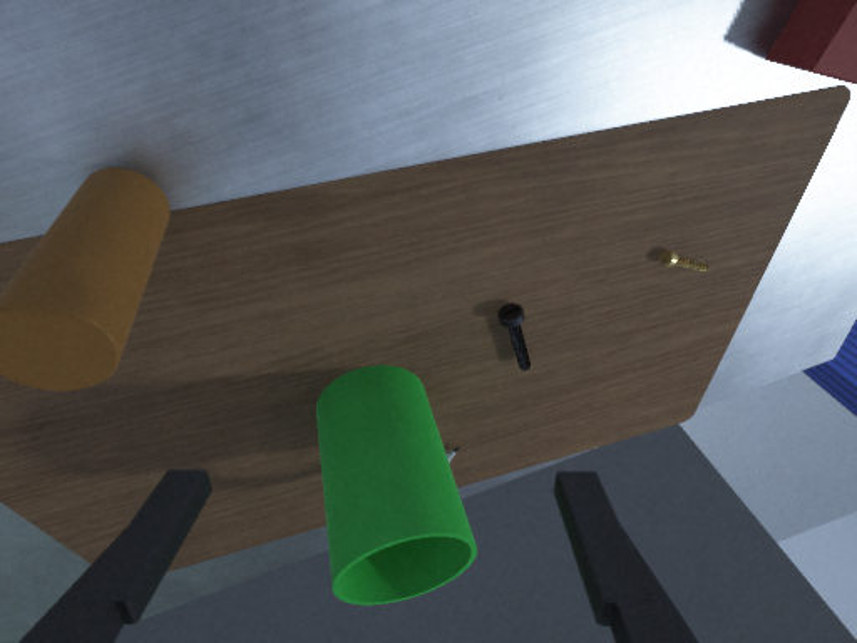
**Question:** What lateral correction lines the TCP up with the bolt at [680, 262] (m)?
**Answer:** Right: 0.165 metres

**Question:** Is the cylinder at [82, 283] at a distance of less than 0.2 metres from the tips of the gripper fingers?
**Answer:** Yes

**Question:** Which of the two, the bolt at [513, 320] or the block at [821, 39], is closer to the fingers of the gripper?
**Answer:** The bolt

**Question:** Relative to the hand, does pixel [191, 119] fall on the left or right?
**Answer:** Left

